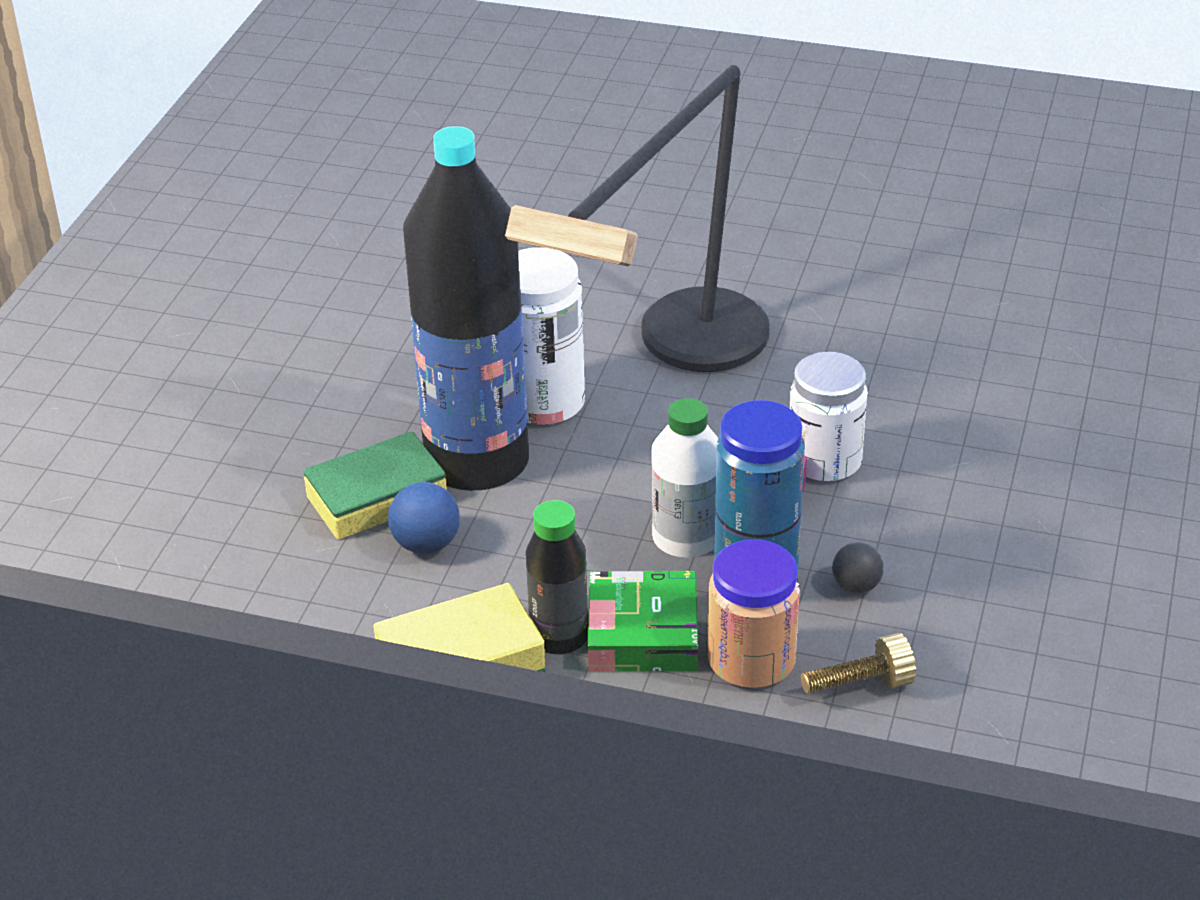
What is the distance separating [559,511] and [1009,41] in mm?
2473

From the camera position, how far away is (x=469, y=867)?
1.09 m

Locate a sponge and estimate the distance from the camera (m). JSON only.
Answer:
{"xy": [369, 482], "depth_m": 1.755}

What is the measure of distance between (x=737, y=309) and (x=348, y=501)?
0.42m

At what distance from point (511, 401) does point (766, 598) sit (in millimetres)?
311

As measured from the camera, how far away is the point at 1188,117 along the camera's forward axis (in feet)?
7.28

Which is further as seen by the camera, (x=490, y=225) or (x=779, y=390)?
(x=779, y=390)

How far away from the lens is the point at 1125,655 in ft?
5.35

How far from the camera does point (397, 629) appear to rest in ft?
5.30

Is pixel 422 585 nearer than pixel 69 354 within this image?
Yes

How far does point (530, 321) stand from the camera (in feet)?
5.83

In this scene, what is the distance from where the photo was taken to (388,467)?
1769 mm

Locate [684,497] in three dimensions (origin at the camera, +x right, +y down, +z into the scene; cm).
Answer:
(6.5, 3.7, 168.3)

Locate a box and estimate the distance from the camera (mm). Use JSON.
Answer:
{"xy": [642, 621], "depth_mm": 1628}

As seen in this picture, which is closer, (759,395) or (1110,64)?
(759,395)

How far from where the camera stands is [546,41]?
2.36 meters

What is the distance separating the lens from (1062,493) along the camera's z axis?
5.820ft

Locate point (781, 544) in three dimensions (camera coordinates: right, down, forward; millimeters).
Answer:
(137, 72, 1647)

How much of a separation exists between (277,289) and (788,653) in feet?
2.21
